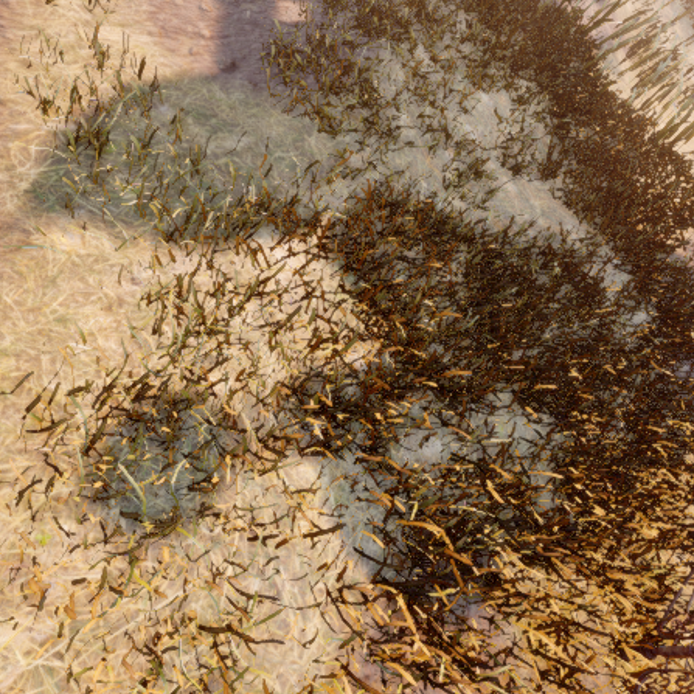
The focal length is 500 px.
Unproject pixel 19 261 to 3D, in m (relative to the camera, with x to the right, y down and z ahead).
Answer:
(-2.68, -0.70, 3.81)

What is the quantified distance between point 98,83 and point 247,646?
552 cm

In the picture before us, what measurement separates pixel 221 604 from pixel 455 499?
2242mm

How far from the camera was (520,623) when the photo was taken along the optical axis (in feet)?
15.9

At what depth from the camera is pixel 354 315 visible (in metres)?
4.84

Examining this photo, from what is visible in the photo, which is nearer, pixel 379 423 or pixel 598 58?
pixel 379 423

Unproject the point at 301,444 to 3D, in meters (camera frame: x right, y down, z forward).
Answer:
(-0.38, 0.79, 4.12)

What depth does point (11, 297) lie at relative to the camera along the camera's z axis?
144 inches

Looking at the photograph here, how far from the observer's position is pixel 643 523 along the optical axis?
6299mm

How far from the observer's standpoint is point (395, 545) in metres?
4.07

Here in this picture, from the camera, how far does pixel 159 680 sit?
3032mm

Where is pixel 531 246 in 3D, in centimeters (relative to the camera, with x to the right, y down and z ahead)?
(263, -148, 732)

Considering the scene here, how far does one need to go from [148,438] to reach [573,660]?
4.29 metres

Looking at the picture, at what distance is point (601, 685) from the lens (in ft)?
16.0

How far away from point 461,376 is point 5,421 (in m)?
4.10

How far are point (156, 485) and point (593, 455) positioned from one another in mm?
5307

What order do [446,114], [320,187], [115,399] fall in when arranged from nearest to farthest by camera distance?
[115,399] → [320,187] → [446,114]

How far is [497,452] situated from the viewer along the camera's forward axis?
539 centimetres

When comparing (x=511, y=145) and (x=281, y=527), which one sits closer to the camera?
(x=281, y=527)

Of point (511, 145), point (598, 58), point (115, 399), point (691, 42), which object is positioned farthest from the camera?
point (691, 42)

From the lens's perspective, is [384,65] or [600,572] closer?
[600,572]

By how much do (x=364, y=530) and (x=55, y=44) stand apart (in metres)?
6.00

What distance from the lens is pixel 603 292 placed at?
24.1 ft
